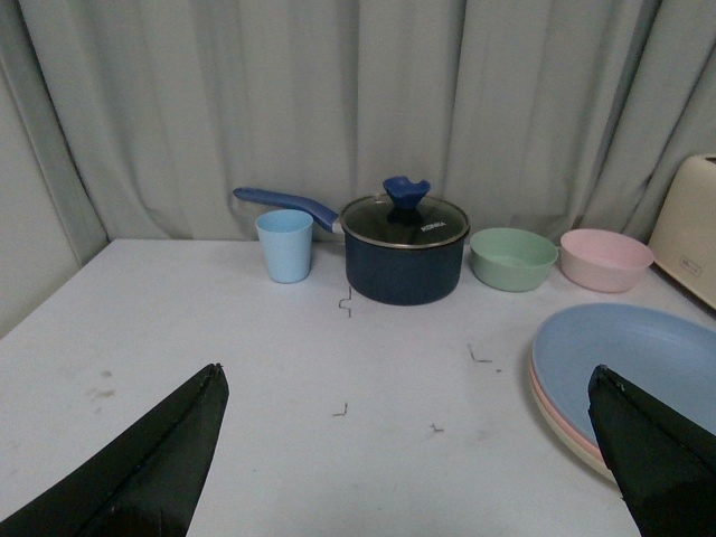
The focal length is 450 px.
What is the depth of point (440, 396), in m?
0.443
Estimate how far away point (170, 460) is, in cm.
7.7
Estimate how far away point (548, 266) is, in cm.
58.8
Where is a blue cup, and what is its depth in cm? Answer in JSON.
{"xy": [284, 229], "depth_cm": 63.0}
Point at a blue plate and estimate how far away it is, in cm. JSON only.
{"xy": [660, 351], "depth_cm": 47.2}
